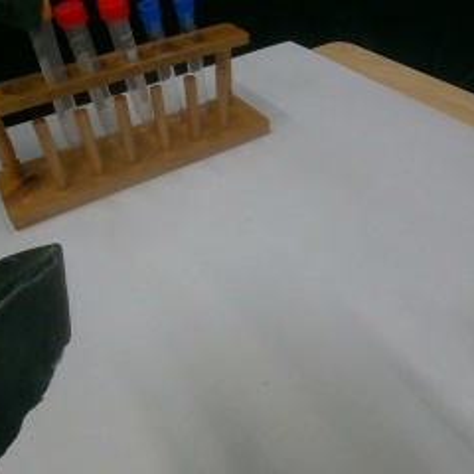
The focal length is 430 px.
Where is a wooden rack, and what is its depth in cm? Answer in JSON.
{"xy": [72, 176], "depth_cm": 35.2}
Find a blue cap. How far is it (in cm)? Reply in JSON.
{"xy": [153, 24], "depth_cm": 33.4}
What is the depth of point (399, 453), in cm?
20.4
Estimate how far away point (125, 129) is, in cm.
34.5
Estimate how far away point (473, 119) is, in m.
0.454
